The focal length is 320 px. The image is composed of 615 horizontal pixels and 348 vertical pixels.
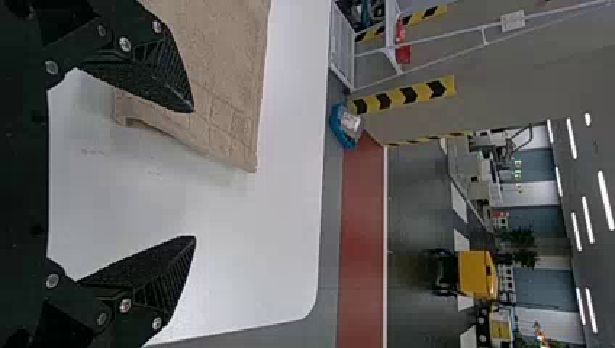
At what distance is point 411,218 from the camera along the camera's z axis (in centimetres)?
374.4

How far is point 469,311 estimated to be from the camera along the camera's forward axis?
6.725 metres

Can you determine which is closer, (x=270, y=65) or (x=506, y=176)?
(x=270, y=65)

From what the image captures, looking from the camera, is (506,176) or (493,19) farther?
(506,176)

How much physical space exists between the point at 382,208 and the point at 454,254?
207.7cm

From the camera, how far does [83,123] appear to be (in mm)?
223

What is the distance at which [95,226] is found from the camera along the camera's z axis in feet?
0.733

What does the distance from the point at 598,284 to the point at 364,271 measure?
9.461 meters

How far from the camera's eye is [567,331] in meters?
11.626

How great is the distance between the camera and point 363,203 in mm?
2594

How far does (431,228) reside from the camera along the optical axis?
14.988 ft

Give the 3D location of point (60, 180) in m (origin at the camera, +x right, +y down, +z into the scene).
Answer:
(-0.169, 0.005, 0.210)

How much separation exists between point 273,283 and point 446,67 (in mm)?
2131

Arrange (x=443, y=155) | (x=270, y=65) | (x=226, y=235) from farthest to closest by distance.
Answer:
(x=443, y=155) → (x=270, y=65) → (x=226, y=235)

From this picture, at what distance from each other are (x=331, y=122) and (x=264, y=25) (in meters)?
1.847

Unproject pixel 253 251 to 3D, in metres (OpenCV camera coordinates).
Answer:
(-0.067, 0.089, 0.356)

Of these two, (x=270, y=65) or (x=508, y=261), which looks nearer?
(x=270, y=65)

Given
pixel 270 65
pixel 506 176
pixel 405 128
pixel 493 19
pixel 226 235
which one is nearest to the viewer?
pixel 226 235

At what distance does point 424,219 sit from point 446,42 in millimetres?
2690

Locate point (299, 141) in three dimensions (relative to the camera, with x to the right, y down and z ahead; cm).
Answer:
(-1.8, -4.6, 45.9)

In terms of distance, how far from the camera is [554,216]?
39.246 feet

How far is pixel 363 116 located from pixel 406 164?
1.518m

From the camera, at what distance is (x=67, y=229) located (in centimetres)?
21.0
